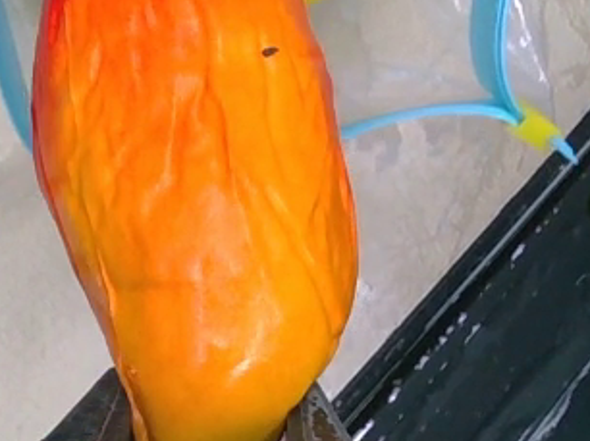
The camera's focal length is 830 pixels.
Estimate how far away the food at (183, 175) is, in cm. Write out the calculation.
Real size ~ 4.8 cm
Edge pixels: (56, 223), (335, 120)
Apparent size = sqrt((335 - 56)**2 + (223 - 120)**2) = 297 px
Depth = focal length * real size / apparent size = 830 * 4.8 / 297 = 13.4 cm
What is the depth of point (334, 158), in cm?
13.9
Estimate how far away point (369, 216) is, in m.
0.35
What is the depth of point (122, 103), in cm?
12.6
